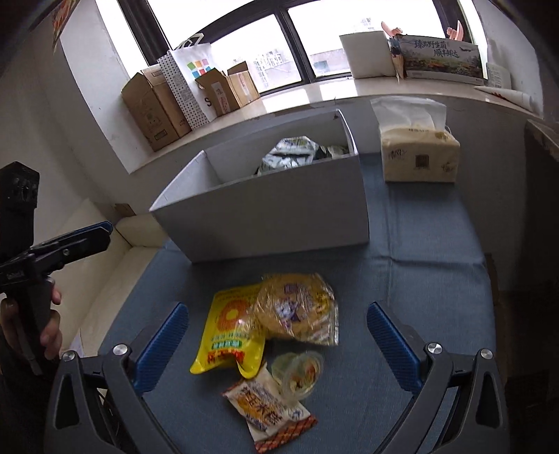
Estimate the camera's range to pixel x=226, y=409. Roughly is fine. 165 mm
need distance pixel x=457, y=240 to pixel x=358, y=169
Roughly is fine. 162 mm
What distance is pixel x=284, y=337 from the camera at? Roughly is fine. 192 mm
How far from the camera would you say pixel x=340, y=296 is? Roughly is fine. 216 mm
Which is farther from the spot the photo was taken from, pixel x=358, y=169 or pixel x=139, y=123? pixel x=139, y=123
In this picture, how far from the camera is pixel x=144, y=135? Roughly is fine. 816 mm
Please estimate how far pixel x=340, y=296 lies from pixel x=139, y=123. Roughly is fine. 1097 mm
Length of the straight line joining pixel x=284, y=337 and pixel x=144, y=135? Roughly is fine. 1089 mm
